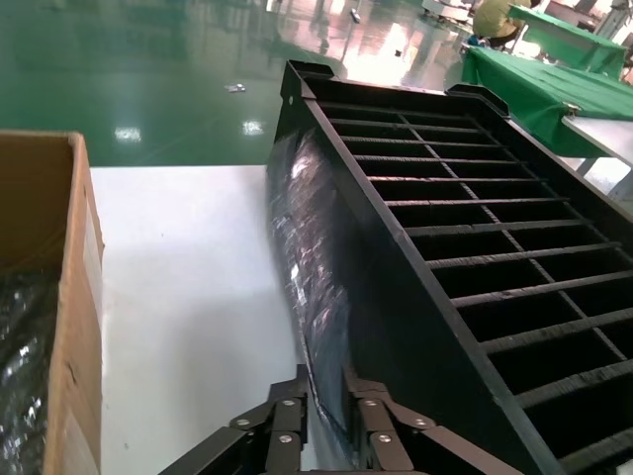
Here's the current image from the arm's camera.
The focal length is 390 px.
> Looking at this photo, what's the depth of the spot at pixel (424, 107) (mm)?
approx. 561 mm
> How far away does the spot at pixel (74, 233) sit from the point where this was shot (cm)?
approx. 20.7 cm
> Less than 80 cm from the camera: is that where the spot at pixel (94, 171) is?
yes
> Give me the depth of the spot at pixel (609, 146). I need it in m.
approx. 1.223 m
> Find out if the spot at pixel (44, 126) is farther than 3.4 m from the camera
no
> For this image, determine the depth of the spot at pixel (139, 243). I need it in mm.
approx. 412 mm
